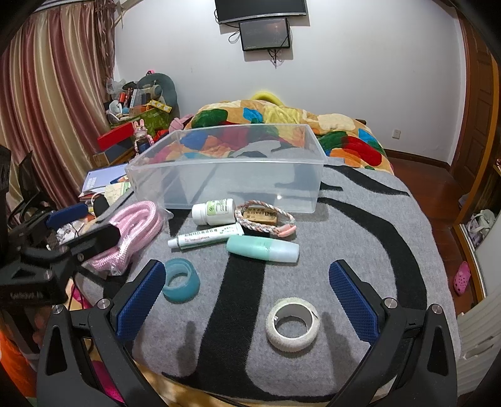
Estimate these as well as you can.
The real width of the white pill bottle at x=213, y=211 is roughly 29 millimetres.
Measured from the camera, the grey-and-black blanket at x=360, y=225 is 202 millimetres away.
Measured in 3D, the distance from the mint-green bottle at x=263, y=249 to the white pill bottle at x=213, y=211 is 72 millimetres.
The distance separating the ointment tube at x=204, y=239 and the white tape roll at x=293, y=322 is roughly 123 millimetres.
